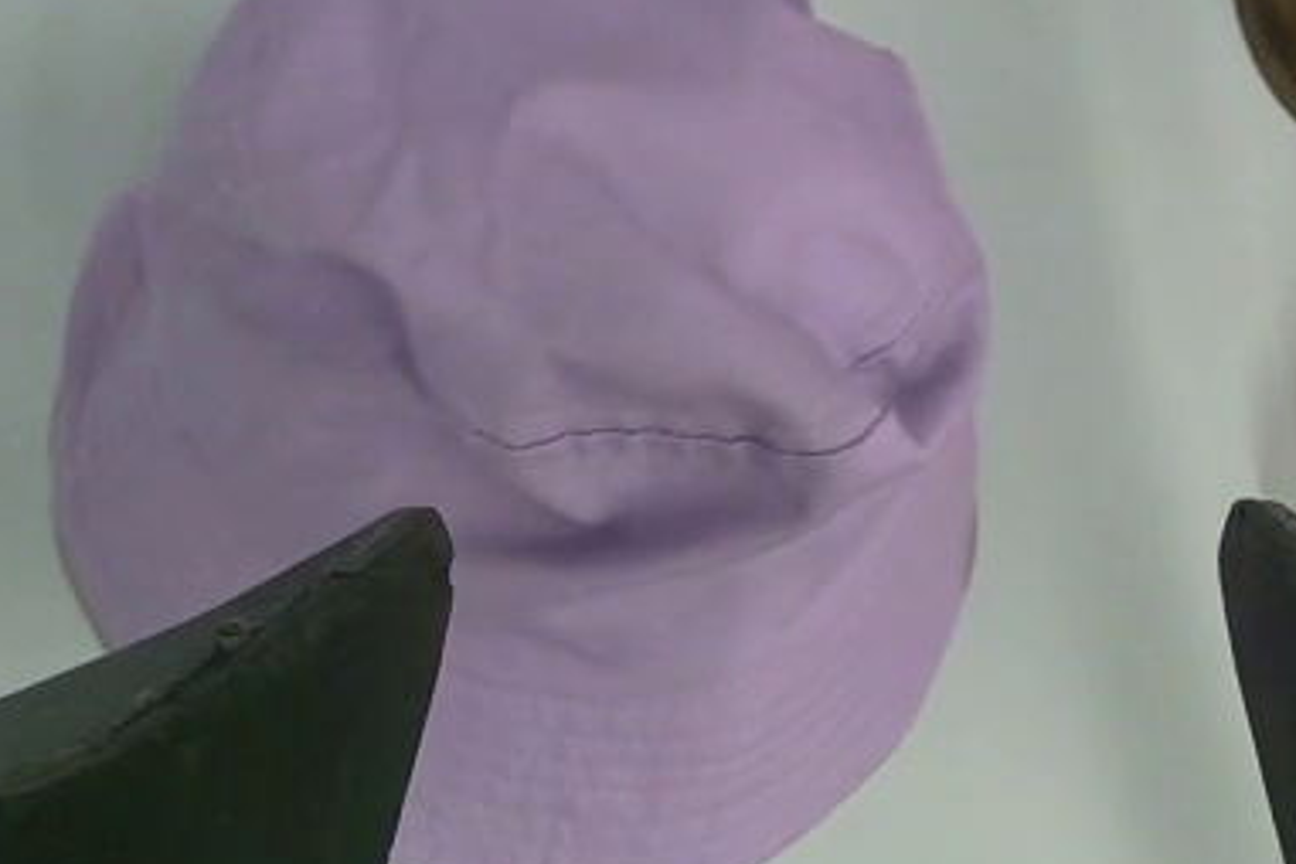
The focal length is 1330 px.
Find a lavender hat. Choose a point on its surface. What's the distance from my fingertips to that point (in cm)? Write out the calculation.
Where the fingertips would meet: pixel (829, 511), depth ≈ 14.9 cm
Lavender hat: pixel (535, 352), depth ≈ 21.3 cm
Forward = object depth - fingertip depth = 21.3 - 14.9 = 6.4 cm
Right of the fingertips ≈ -4.8 cm
Down from the fingertips ≈ -1.8 cm
Straight-line distance = sqrt(forward^2 + right^2 + down^2) = sqrt(6.4^2 + (-4.8)^2 + (-1.8)^2) = 8.2 cm
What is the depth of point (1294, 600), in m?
0.126
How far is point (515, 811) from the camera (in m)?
0.274
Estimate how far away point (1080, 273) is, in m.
0.577
